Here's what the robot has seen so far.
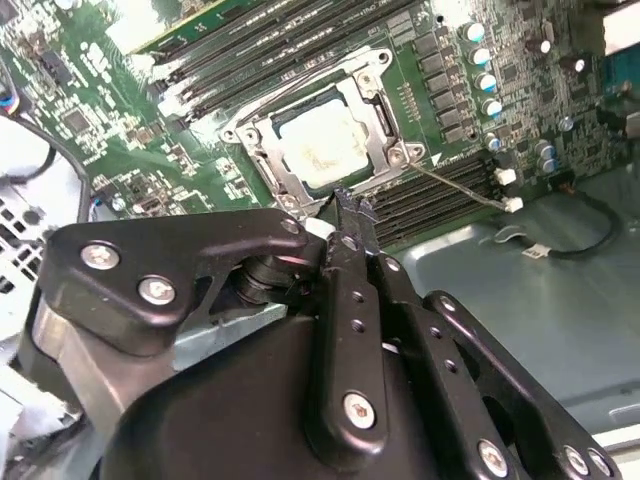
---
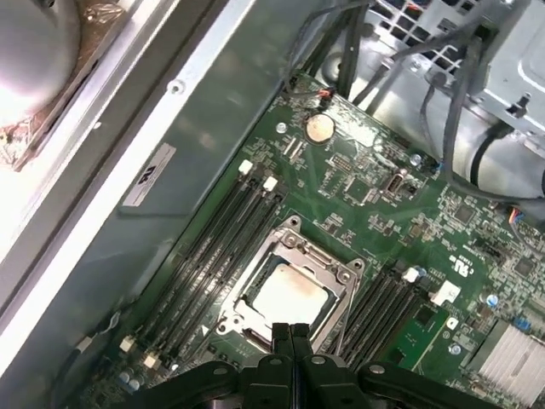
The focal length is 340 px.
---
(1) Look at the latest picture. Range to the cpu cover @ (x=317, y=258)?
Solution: 9 inches
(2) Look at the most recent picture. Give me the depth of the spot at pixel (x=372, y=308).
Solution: 10 inches
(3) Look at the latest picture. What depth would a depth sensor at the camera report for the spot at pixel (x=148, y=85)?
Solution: 4 inches
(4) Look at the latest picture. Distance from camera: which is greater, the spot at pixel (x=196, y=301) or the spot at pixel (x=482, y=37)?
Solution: the spot at pixel (x=196, y=301)
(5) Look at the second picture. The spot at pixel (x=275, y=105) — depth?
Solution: 10 inches
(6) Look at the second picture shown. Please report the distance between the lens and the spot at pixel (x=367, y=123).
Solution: 10 inches
